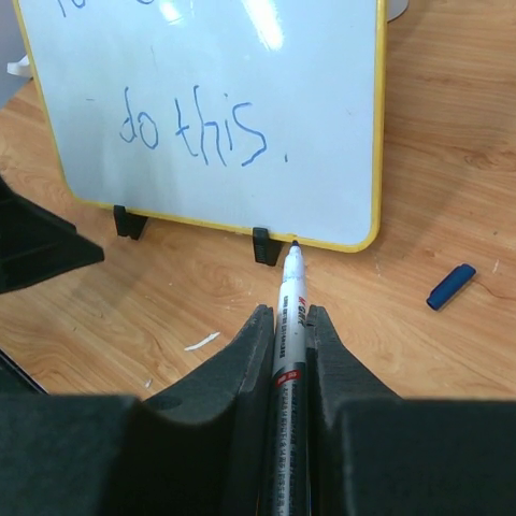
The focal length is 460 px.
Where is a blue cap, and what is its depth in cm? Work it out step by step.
Location: (462, 273)
Edge pixels: (430, 306), (470, 266)
Size in the image = √((470 − 430)² + (306 − 266)²) = 57 px
Physical size ≈ 4.3 cm
Depth = focal length × physical size ÷ size in the image = 460 × 4.3 ÷ 57 = 34.7 cm
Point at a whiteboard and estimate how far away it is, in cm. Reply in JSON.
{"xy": [213, 97], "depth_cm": 35.8}
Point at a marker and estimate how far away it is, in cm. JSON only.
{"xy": [291, 376], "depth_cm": 10.9}
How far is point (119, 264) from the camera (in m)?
0.463
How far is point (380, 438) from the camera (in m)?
0.033
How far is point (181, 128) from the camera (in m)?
0.385
